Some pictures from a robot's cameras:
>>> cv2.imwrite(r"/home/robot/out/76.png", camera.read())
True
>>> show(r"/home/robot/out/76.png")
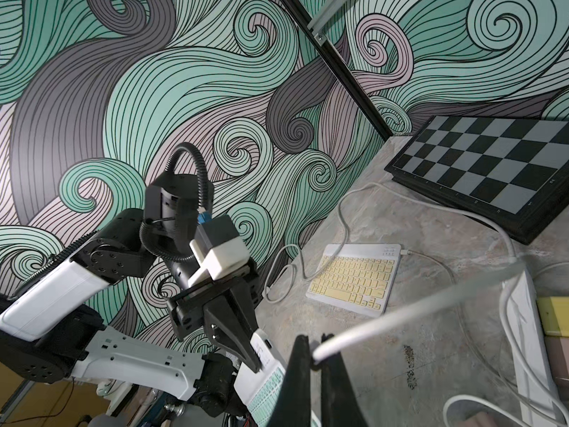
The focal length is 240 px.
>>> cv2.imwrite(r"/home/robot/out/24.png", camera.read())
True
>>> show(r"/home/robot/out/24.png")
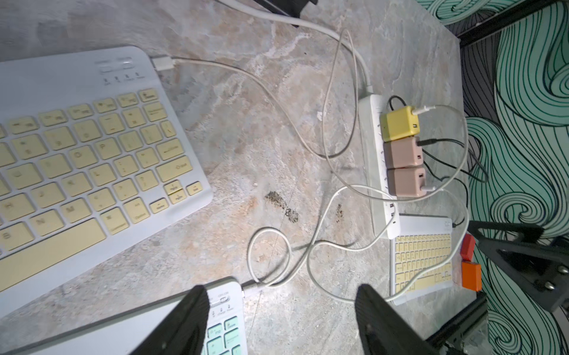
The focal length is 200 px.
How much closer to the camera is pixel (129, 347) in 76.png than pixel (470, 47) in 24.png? 5.6 in
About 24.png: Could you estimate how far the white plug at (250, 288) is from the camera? around 8.9 in
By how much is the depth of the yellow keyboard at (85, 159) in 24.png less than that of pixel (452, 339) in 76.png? 5.9 in
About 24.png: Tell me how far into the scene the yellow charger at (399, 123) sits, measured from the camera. around 12.2 in
